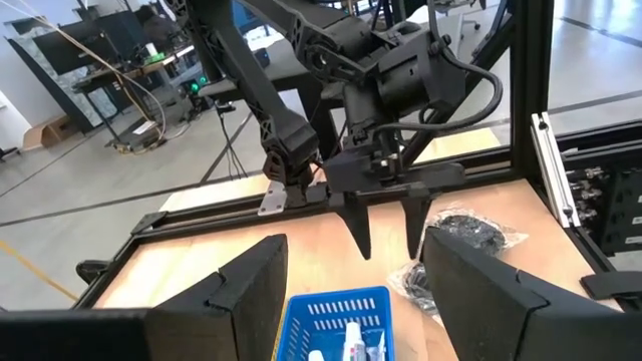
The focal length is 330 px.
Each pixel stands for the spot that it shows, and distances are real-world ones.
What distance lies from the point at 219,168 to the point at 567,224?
288.9cm

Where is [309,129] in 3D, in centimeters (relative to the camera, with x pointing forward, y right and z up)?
(53.8, -2.3, 9.0)

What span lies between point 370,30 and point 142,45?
4.938m

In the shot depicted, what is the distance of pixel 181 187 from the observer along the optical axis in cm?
290.3

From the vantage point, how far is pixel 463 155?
54.4 cm

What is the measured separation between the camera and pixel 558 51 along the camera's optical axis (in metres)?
2.747

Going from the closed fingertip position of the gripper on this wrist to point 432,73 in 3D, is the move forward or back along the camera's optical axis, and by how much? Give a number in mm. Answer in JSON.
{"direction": "forward", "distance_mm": 182}

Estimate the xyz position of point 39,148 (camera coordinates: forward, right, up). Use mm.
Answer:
(5344, -4723, 589)

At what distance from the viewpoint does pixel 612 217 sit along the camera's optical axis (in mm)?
489

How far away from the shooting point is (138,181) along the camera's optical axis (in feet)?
10.869

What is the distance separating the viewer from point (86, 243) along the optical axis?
2544mm

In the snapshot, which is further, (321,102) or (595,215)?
(321,102)

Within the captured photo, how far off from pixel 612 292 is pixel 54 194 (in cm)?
484.4

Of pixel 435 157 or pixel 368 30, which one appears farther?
pixel 435 157

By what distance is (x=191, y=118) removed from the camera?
4.685 metres

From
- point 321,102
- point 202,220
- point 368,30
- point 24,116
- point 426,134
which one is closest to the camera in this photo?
point 368,30

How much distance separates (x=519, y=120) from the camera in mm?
437

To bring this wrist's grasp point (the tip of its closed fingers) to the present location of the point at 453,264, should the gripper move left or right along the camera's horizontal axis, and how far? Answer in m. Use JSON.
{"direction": "right", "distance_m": 0.024}

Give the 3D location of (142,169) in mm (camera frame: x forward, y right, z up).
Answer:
(3557, -1989, 158)

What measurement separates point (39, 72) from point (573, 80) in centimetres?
624.9

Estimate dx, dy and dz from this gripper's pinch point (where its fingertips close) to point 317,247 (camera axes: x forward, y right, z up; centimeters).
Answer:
(39.4, -1.9, -7.8)

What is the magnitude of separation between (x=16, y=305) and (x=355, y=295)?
2801mm

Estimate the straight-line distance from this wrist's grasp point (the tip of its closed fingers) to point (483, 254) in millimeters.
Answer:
40

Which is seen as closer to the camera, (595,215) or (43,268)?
(595,215)

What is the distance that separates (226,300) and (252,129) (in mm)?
3576

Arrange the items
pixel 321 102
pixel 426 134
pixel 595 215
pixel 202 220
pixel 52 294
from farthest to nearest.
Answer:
1. pixel 52 294
2. pixel 321 102
3. pixel 202 220
4. pixel 595 215
5. pixel 426 134

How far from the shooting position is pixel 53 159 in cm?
495.6
